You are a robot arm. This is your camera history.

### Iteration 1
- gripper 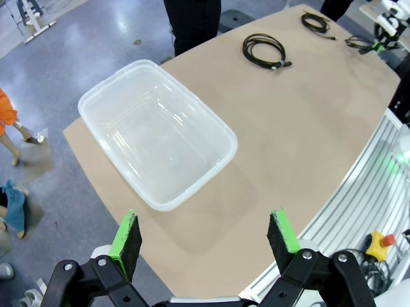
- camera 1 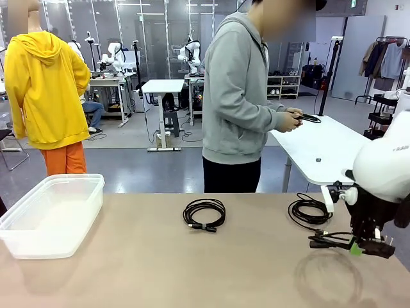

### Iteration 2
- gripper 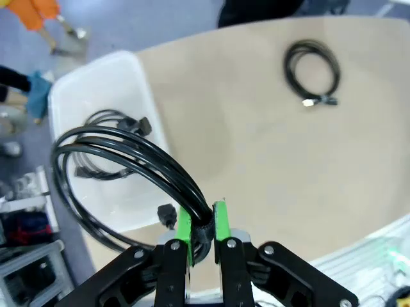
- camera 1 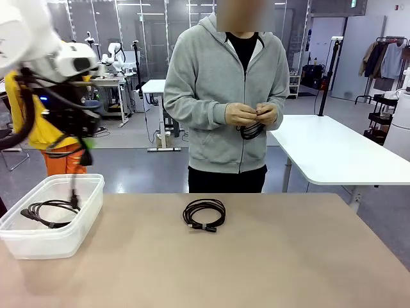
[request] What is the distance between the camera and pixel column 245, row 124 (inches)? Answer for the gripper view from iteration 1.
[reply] 23.1 in
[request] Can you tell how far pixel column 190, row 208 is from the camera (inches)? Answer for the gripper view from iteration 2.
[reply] 5.5 in
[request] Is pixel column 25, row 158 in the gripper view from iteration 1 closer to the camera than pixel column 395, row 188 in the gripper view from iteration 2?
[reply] No
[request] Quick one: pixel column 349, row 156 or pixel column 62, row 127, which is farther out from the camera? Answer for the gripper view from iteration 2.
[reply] Pixel column 349, row 156
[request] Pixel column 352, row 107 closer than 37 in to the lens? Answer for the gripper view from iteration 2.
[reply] Yes
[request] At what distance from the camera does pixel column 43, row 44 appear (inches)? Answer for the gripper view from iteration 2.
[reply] 58.7 in
